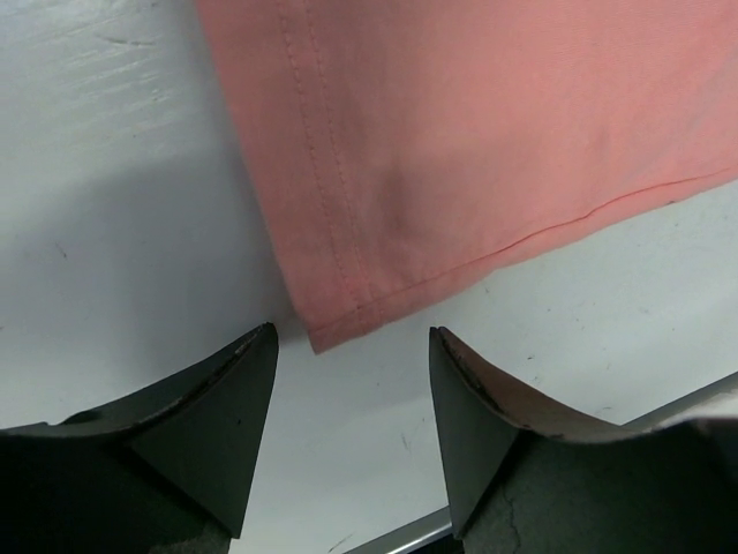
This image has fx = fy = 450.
**depth from camera for the shirt at (461, 139)
Report lengths in millimetres. Digits only.**
134

**Please compute the straight-line distance between the surface at (369, 66) and the surface at (412, 459). Report lengths in millimetres. Digits only.**
173

**Determine whether the surface at (412, 459) or the surface at (92, 151) is closer to the camera.**
surface at (92, 151)

